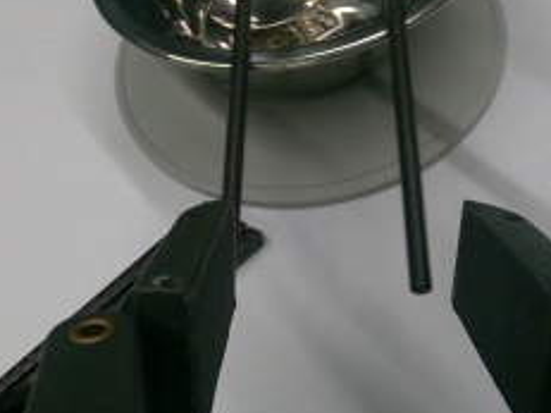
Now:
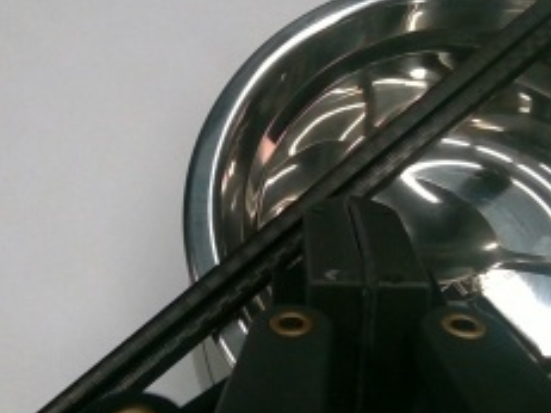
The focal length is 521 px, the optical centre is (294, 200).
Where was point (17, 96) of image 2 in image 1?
out of view
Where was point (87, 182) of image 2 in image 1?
[43, 19]
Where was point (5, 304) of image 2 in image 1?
out of view
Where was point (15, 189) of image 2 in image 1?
out of view
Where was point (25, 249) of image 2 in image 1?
out of view
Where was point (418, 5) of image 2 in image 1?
out of view
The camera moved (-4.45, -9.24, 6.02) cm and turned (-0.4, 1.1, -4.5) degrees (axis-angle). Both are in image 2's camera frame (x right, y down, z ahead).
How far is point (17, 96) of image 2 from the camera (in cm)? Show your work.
Same point in image 1: out of view, so can't triangulate
Estimated depth ≈ 21.0 cm
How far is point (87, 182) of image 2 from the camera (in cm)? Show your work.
Same point in image 1: (43, 19)
Lens distortion: small
Without the rotation = (43, 19) rotated by (0.4, -1.1, 4.5) degrees = (45, -7)
Parallax in y = -7 - 182 = -189 px
Pixels from centre = -7 - 200 = -207 px
Depth = (focal length · move down - pixels from centre · move ahead) / parallax = (521 · (-9.24) - (-207) · 6.02) / (-189) = (-4814.04 - (-1246.14)) / (-189) = -3567.9 / (-189) = 18.9 cm
